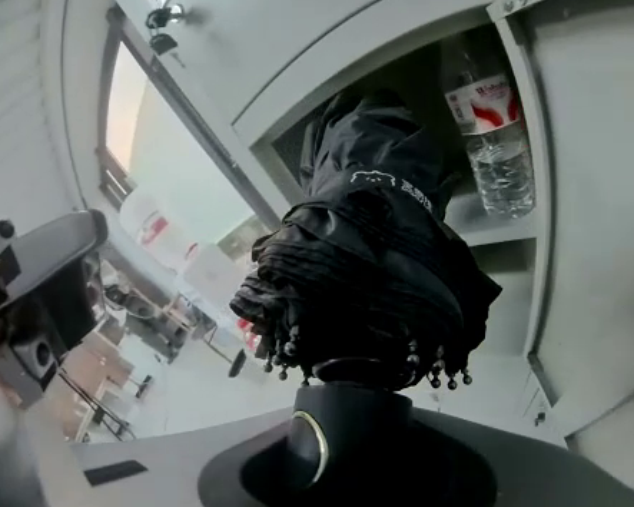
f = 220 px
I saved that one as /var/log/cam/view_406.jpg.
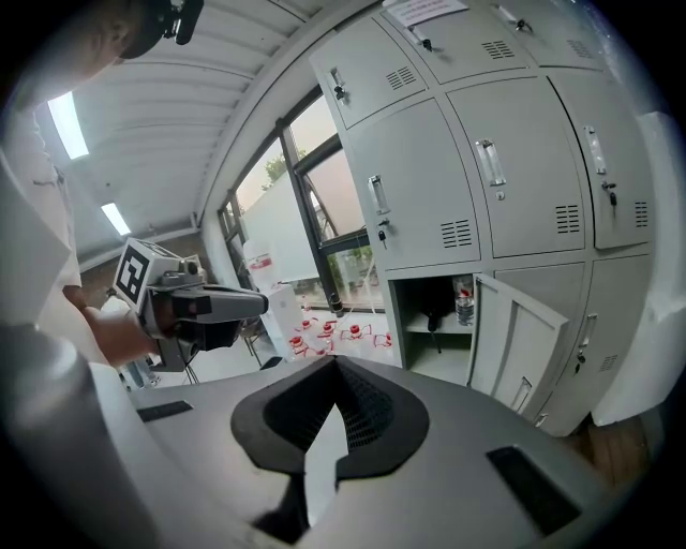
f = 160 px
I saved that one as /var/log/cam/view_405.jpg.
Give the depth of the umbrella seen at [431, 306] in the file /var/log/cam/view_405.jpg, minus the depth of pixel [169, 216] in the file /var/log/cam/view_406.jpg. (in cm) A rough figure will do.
-59 centimeters.
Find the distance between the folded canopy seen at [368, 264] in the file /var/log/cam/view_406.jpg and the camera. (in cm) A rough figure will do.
8 centimeters.
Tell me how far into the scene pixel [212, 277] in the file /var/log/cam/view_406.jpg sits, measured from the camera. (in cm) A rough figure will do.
124 centimeters.
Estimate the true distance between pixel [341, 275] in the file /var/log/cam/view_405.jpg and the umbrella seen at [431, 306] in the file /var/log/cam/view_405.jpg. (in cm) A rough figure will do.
126 centimeters.
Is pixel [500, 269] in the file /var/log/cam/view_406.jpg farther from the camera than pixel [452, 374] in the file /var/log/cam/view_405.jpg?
Nope.
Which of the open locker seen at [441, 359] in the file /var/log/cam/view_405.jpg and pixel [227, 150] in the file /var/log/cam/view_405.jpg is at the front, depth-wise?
The open locker seen at [441, 359] in the file /var/log/cam/view_405.jpg.
